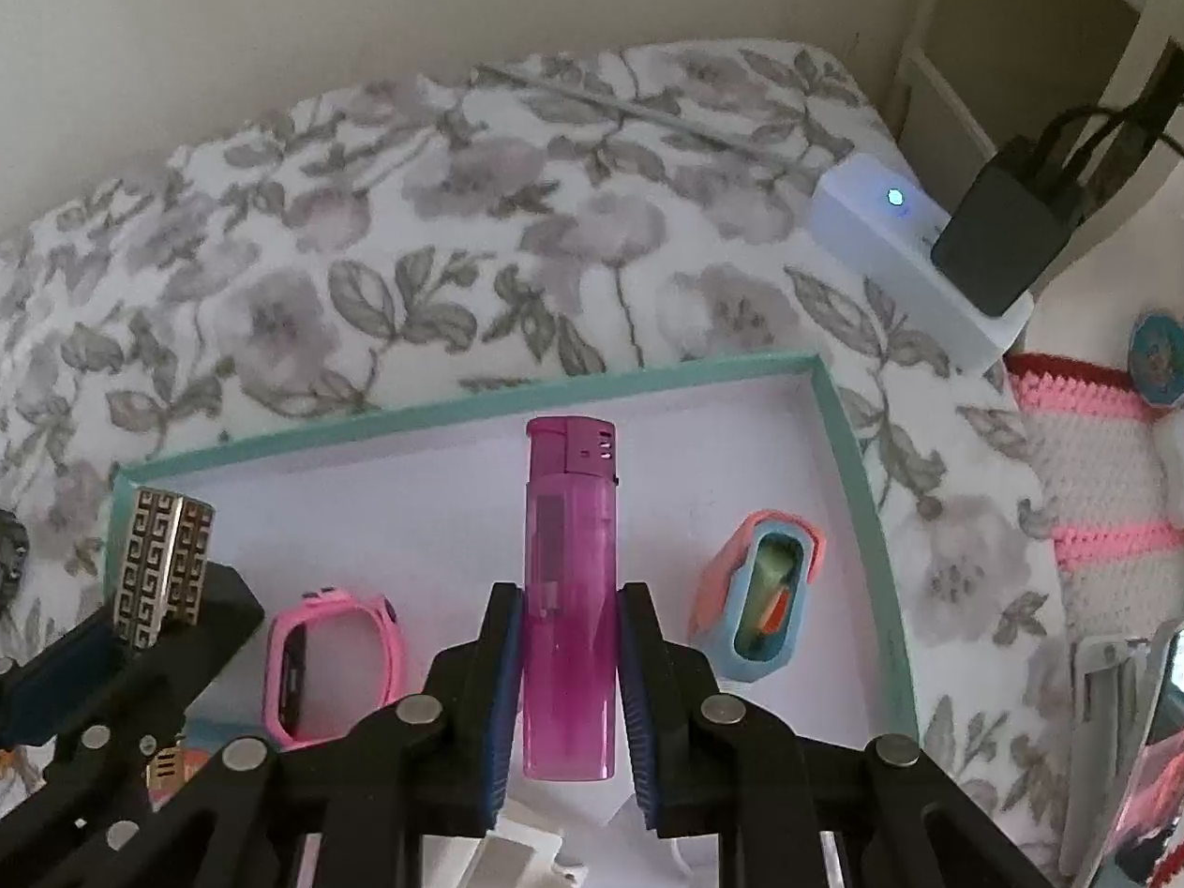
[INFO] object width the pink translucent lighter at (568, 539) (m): 0.019
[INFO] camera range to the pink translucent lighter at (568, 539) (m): 0.122
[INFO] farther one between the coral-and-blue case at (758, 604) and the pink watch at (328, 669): pink watch
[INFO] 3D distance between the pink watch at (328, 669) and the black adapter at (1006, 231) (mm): 302
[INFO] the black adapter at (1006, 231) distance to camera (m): 0.156
